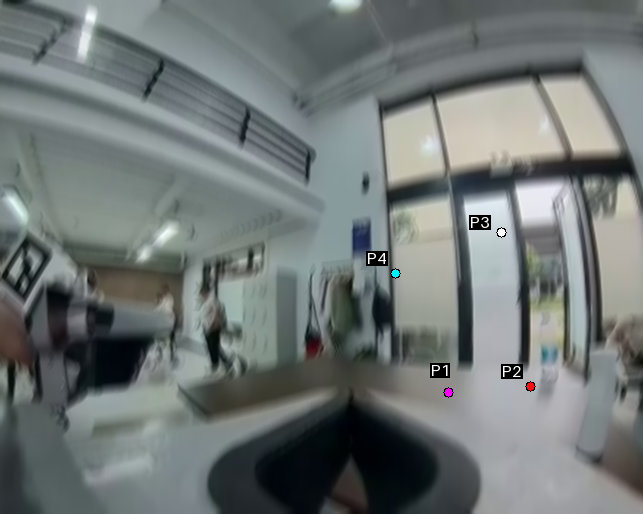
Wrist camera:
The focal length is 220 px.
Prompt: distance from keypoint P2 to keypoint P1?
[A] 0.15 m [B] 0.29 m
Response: B

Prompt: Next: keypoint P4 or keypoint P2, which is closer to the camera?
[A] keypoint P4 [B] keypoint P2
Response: B

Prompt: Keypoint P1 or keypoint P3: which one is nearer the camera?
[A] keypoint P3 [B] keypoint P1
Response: B

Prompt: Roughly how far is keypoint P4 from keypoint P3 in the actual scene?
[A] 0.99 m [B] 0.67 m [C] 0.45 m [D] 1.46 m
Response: D

